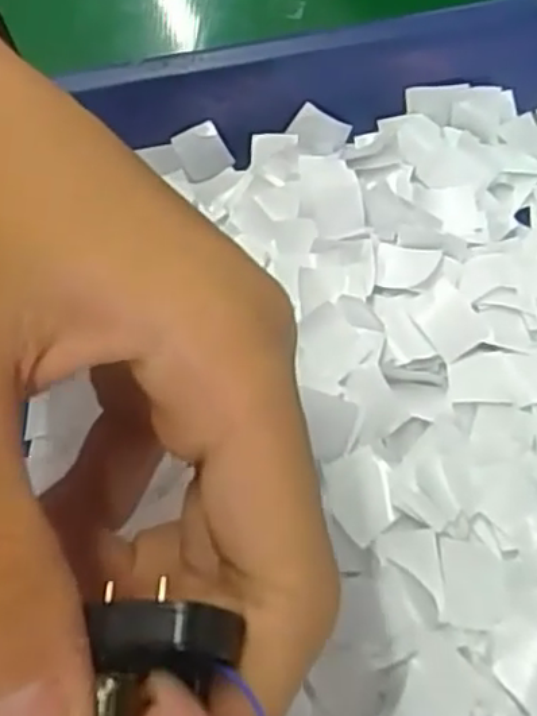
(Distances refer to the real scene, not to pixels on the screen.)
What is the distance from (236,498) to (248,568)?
10mm

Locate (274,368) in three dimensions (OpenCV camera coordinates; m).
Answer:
(0.001, 0.001, 0.126)

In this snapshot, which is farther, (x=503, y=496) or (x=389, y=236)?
(x=389, y=236)

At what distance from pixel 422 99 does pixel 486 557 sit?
134 mm

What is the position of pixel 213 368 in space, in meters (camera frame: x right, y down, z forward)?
(-0.008, 0.001, 0.123)

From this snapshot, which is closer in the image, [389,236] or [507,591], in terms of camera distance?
[507,591]

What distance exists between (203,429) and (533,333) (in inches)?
5.21

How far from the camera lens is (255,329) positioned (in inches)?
4.92

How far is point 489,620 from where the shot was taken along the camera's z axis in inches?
8.30

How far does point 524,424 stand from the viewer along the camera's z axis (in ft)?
0.731

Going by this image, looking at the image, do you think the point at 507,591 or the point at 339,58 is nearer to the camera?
the point at 507,591

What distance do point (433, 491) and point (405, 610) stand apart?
0.028 metres

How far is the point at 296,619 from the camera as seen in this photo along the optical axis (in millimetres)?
130

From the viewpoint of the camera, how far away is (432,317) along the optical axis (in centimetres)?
23.2

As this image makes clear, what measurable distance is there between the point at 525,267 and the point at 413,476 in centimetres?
6.7

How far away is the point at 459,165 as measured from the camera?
25.0cm

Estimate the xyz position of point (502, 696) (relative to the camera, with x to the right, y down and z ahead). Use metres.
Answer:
(0.051, 0.072, 0.207)

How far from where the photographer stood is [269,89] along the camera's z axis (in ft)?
0.825

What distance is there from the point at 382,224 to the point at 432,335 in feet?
0.117

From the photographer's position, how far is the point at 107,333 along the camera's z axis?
0.417ft

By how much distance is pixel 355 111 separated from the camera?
0.257m
